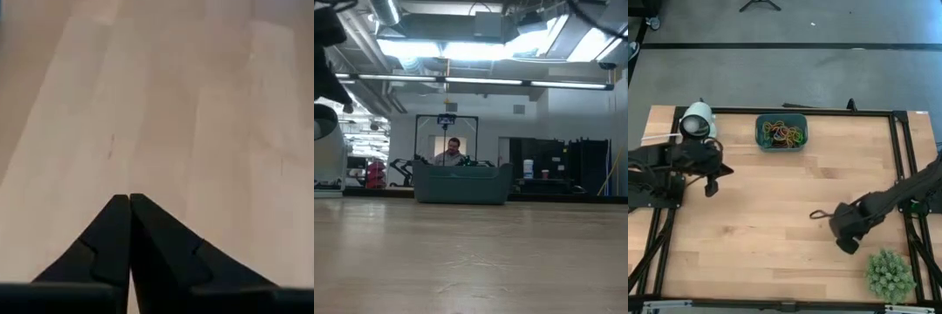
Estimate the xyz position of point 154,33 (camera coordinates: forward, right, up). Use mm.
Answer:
(374, -4, 127)

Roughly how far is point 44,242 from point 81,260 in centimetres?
19.3

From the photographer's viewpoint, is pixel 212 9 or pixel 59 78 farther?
pixel 212 9

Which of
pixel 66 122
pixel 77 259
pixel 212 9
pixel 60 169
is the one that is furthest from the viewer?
pixel 212 9

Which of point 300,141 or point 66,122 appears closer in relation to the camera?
point 66,122

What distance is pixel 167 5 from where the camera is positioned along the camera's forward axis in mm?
402

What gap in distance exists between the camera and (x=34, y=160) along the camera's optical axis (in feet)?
0.889

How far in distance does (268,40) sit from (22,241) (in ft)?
1.058

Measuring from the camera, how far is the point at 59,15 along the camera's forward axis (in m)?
0.359

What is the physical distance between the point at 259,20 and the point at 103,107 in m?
0.218

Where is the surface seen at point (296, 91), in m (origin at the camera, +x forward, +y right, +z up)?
(0.374, 0.131, 0.063)

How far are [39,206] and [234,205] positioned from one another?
150 mm

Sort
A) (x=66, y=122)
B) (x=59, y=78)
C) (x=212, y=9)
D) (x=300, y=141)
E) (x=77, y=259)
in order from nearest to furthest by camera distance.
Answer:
1. (x=77, y=259)
2. (x=66, y=122)
3. (x=59, y=78)
4. (x=300, y=141)
5. (x=212, y=9)

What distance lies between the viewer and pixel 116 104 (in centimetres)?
31.8

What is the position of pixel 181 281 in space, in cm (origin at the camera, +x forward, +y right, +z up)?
(6.3, 0.4, -2.1)

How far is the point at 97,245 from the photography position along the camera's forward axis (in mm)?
71

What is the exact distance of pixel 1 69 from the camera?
12.11 inches

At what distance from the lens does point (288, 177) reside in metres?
0.320

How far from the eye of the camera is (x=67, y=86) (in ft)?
1.035

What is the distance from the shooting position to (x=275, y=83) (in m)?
0.374

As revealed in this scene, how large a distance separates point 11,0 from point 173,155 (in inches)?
9.44

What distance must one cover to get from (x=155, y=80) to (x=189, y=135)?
0.215 ft

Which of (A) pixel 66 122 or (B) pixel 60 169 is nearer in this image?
(B) pixel 60 169
